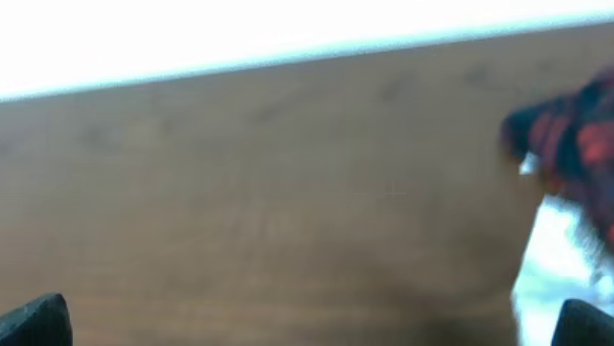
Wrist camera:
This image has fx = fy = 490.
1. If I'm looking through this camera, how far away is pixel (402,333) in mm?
328
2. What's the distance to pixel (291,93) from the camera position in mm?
539
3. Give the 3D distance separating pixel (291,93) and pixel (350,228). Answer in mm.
200
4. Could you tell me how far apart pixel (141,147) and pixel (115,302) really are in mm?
187
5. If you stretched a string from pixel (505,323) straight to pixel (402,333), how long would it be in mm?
67
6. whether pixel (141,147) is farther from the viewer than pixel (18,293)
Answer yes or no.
Yes
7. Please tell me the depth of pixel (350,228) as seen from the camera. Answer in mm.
397
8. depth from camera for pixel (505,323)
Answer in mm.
320
